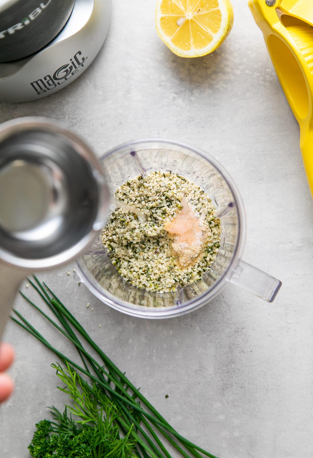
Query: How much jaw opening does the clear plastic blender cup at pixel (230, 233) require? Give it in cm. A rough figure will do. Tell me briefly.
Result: About 11 centimetres.
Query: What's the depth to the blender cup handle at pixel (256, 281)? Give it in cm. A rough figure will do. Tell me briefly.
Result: Depth: 30 centimetres.
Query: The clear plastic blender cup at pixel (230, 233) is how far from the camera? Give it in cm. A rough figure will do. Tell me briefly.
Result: About 33 centimetres.
